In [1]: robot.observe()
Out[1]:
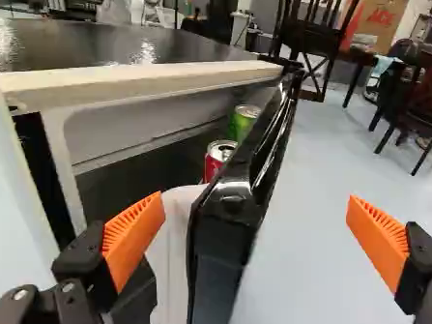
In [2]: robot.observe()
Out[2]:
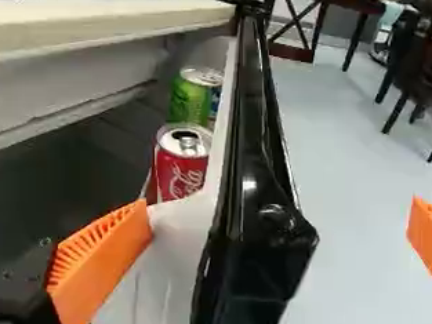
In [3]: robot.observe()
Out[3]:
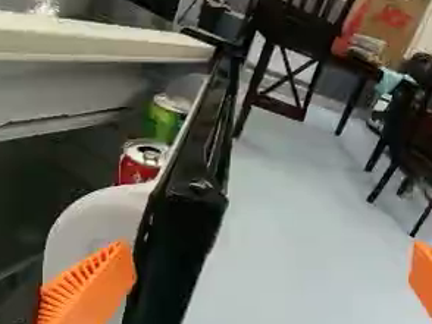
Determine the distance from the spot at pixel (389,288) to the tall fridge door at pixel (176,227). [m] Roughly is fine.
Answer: Approx. 1.58 m
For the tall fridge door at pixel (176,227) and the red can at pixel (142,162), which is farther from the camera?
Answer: The red can
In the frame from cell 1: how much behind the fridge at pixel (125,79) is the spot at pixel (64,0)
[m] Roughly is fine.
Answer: Approx. 4.40 m
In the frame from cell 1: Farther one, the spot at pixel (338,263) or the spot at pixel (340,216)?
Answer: The spot at pixel (340,216)
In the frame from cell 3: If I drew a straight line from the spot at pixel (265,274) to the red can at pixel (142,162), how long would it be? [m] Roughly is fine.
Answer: Approx. 1.07 m
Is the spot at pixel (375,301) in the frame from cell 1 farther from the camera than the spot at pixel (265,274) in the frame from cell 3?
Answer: Nope
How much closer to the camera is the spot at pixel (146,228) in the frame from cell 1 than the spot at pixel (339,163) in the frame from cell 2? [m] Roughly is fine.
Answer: 1.51 m
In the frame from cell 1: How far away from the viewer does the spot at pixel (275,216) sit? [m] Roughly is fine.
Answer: Approx. 1.18 m
